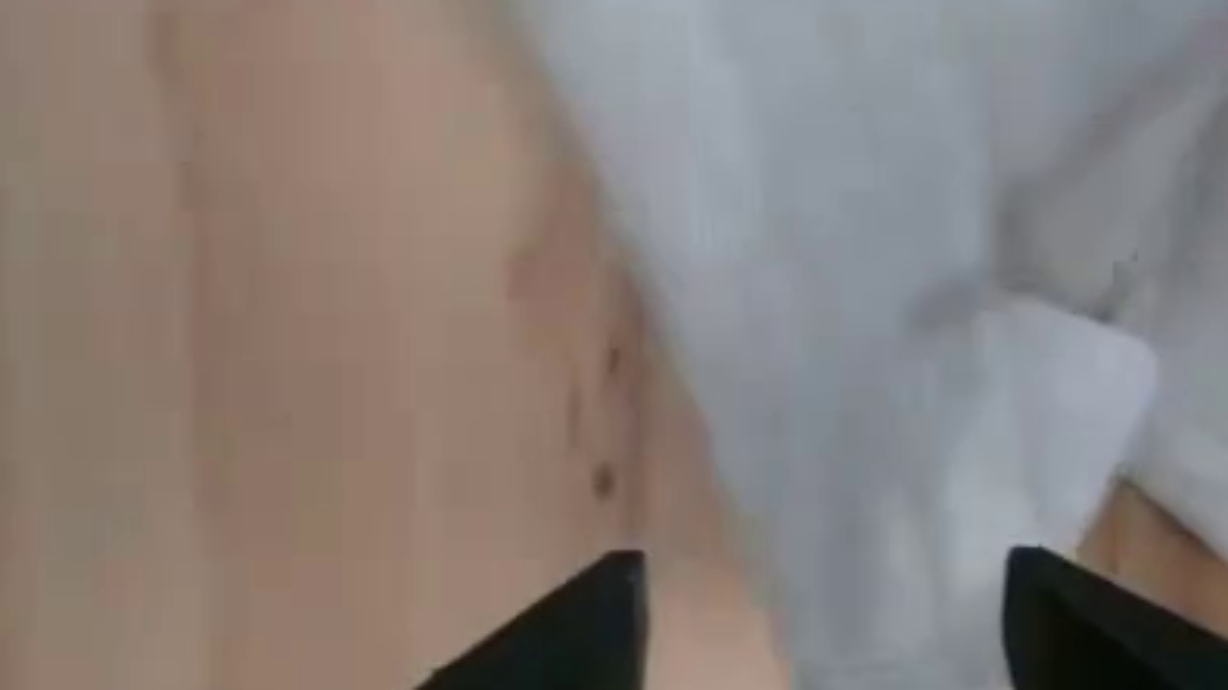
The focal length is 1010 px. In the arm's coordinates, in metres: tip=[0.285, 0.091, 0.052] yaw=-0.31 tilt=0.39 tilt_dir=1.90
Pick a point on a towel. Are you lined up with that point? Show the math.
Towel: at (1108, 153)
Spot straight below the gripper: (888, 517)
Gap right in the image ≈ 0.034 m
Gap up in the image ≈ 0.060 m
Image right, in the arm's axes = (cos(yaw), sin(yaw)) = (cos(-0.31), sin(-0.31)) = (0.952, -0.305)
Image up, in the arm's axes = (-sin(yaw), cos(yaw)) = (0.305, 0.952)
Move = gap right × image right + gap up × image up = 0.034 × (0.952, -0.305) + 0.060 × (0.305, 0.952) = (0.051, 0.047) m
New position = tip + move = (0.285, 0.091) + (0.051, 0.047) = (0.336, 0.138) m
Distance to move = √(0.051² + 0.047²) = 0.069 m
Lined up (within 0.02 m)? 0.069 ≥ 0.02, so no
